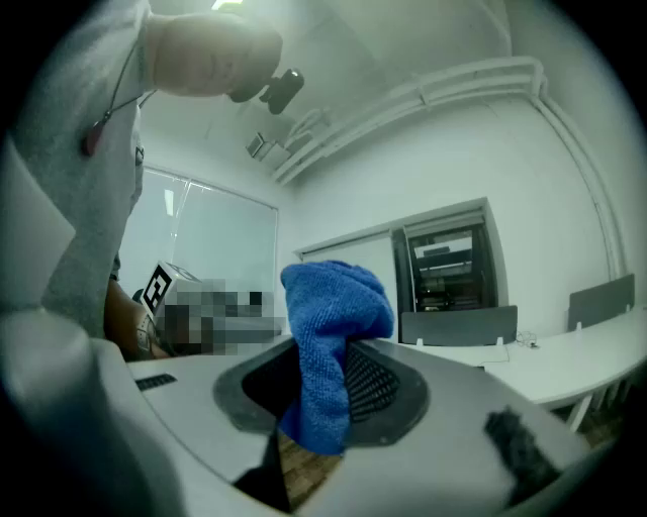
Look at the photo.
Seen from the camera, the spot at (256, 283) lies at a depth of 1.69 m.
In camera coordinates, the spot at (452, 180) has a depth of 0.95 m.
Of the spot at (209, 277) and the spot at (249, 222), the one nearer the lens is the spot at (209, 277).
